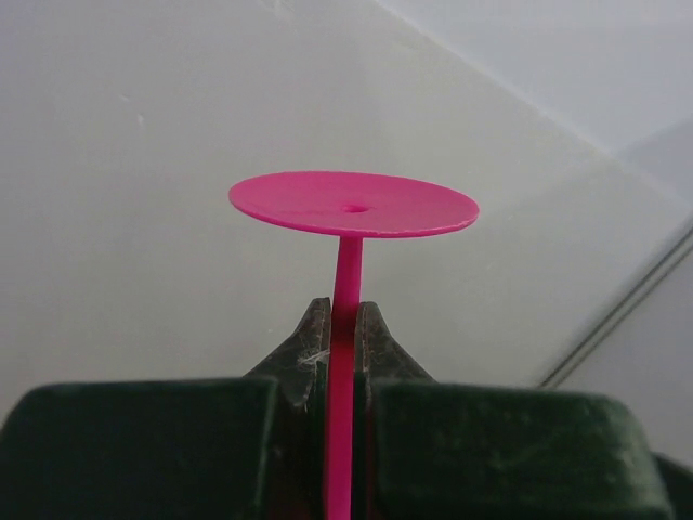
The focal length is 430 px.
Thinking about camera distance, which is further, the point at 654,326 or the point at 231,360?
the point at 654,326

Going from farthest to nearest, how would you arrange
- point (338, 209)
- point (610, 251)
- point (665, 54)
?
point (610, 251)
point (665, 54)
point (338, 209)

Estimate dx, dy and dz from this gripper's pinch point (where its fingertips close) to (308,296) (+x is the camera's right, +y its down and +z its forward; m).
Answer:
(-0.042, 0.023, 0.342)

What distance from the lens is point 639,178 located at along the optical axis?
0.61 meters

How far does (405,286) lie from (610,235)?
378 millimetres

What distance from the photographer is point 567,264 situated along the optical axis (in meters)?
0.68

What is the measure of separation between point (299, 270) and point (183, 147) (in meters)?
0.18

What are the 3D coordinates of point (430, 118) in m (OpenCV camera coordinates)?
(0.082, -0.140, 0.414)

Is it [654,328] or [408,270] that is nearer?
[408,270]

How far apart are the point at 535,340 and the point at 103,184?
2.487 feet

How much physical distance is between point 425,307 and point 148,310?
35.5cm

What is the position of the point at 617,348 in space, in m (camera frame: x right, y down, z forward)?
(0.543, 0.173, 0.840)

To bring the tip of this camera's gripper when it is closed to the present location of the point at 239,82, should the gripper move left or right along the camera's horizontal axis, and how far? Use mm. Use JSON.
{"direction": "left", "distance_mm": 80}

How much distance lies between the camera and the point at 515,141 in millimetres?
476

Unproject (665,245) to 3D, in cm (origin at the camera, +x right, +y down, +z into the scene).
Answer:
(59.2, -3.1, 77.8)

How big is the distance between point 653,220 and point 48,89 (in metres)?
0.83

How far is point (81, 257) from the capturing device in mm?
355

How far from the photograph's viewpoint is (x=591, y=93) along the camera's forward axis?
0.48 meters

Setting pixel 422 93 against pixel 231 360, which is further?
pixel 231 360

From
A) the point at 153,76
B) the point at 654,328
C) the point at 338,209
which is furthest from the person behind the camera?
the point at 654,328

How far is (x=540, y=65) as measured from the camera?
0.43 meters

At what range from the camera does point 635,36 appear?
1.477 feet

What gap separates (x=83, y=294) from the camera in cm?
37.5

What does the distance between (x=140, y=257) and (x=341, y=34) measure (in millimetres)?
256

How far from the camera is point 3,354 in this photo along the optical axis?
0.38m

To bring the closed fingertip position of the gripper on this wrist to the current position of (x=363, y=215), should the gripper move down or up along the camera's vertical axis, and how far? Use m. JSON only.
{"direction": "up", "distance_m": 0.029}

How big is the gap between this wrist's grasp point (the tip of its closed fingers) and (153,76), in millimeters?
249
